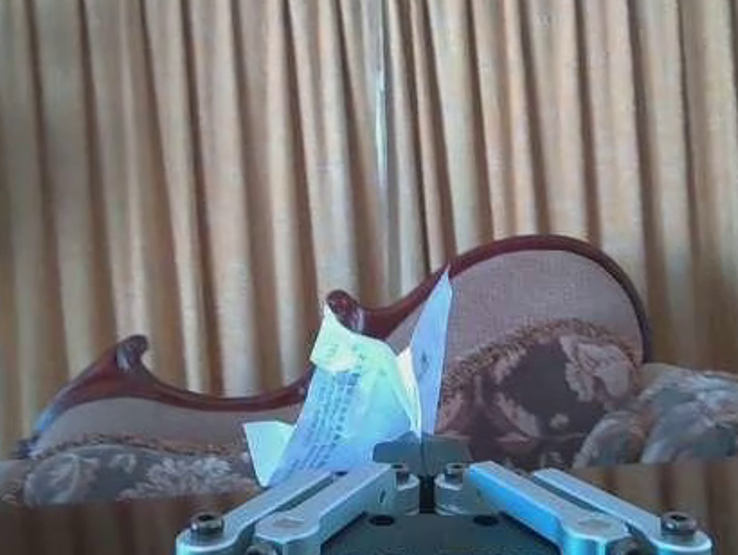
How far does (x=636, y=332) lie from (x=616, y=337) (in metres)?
0.23

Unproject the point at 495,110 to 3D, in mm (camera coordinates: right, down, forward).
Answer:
(439, -574, 2428)

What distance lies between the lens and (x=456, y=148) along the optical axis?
2.43 m

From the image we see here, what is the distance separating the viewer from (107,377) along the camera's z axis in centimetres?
188.1

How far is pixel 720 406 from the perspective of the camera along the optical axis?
1.28 meters

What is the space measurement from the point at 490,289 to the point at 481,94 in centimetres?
89.9

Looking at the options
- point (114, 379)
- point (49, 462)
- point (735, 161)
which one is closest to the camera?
point (49, 462)

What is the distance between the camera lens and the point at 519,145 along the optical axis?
242.3 cm

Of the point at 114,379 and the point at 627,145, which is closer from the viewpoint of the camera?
the point at 114,379

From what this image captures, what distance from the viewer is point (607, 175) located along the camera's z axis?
2.41 metres

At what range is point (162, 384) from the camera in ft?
6.20

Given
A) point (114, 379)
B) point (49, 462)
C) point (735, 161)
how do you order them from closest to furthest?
point (49, 462)
point (114, 379)
point (735, 161)

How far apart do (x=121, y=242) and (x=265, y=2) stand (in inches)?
37.57

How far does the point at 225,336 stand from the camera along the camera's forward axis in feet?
7.93

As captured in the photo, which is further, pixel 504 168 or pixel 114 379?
pixel 504 168

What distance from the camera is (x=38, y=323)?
2458 mm

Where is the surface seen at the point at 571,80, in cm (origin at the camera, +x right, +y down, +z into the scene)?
(69.9, -68.0, 242.2)

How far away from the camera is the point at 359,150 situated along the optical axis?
2399mm

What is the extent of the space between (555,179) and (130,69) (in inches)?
59.23

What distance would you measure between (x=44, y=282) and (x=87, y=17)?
920 millimetres

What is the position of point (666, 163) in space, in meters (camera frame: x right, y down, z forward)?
(1.026, -0.394, 2.402)

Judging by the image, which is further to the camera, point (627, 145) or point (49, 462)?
point (627, 145)

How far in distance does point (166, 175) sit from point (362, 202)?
26.66 inches
